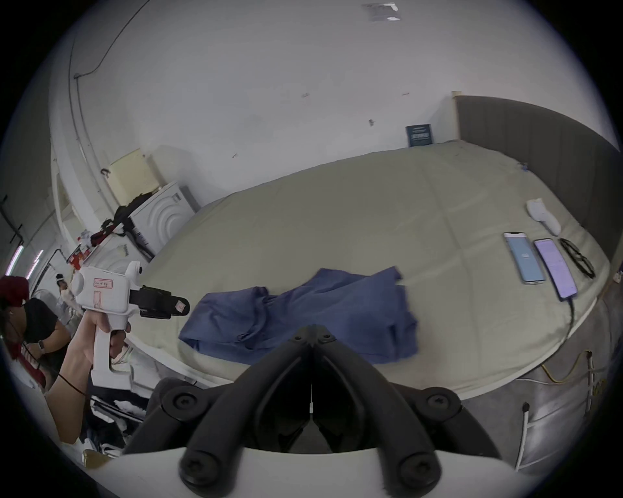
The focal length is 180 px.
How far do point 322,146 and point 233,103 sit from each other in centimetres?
70.0

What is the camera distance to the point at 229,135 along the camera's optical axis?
42.24 inches

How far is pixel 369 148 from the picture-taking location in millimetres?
1040

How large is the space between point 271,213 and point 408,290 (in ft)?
1.878

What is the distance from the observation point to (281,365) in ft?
0.221

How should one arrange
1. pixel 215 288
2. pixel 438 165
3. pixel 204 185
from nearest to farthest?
pixel 215 288 → pixel 438 165 → pixel 204 185

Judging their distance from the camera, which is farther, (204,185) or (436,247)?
(204,185)

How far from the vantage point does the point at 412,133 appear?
910 mm

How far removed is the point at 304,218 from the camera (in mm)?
584

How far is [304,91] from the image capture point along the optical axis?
2.778 feet

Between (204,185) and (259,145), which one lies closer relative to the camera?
(259,145)

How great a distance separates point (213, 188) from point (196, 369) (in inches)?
57.59

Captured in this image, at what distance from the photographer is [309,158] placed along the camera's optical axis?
1139mm

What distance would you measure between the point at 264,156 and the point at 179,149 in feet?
2.673

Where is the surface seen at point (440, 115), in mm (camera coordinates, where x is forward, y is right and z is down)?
(778, 824, -856)

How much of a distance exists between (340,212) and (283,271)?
248 mm

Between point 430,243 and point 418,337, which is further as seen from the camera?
point 430,243

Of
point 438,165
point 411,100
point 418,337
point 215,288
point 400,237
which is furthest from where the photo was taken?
point 411,100

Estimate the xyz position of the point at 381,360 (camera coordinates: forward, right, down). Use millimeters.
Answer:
(204, 93, 147)

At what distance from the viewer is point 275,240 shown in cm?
54.0

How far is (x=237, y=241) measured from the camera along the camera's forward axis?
621 millimetres

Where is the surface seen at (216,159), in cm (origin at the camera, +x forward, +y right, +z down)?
(120.8, -74.7, -70.2)

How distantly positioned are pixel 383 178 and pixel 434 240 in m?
0.378
